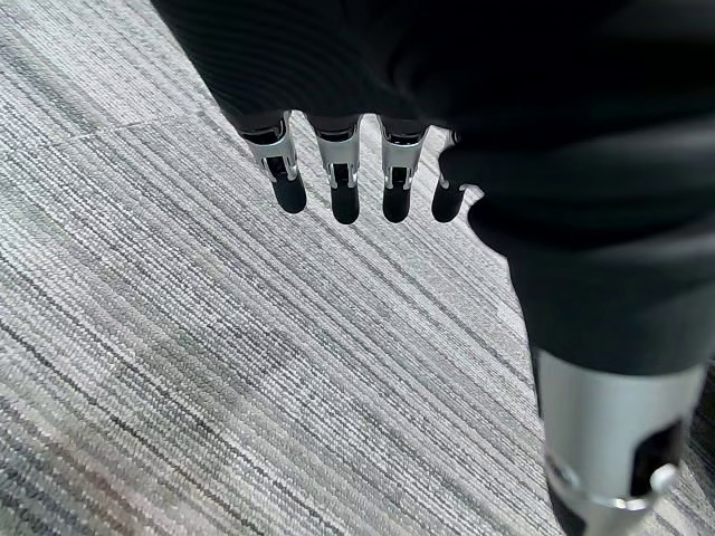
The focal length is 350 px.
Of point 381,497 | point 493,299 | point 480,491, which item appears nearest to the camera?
point 381,497

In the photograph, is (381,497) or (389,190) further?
(381,497)

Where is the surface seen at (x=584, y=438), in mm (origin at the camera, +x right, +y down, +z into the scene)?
(45, 31, 72)

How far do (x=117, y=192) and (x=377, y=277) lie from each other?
0.708 feet

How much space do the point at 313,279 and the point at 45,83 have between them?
0.24 meters

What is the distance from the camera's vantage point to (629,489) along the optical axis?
7.2 cm

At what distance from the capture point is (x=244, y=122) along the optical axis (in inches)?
4.11

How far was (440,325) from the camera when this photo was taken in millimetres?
357

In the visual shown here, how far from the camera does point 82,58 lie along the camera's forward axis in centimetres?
28.6

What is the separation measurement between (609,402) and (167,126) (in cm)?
35.4

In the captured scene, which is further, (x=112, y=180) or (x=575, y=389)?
(x=112, y=180)

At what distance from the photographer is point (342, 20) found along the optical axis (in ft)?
0.20

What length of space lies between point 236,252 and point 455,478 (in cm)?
24.2

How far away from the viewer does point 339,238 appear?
0.34 m

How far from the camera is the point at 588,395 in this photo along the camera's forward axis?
68 mm

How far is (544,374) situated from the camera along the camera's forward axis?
0.07 metres

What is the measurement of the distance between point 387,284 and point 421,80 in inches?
11.42

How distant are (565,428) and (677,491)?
1.800 ft

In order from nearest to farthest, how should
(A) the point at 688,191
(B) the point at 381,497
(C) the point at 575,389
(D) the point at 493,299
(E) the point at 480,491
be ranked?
(A) the point at 688,191 → (C) the point at 575,389 → (B) the point at 381,497 → (E) the point at 480,491 → (D) the point at 493,299

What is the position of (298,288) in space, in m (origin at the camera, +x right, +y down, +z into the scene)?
(-0.054, 0.000, 0.282)

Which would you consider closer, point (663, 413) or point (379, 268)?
point (663, 413)

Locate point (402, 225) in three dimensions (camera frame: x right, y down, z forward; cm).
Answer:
(4.5, -7.6, 41.8)

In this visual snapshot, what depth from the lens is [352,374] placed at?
0.27 m
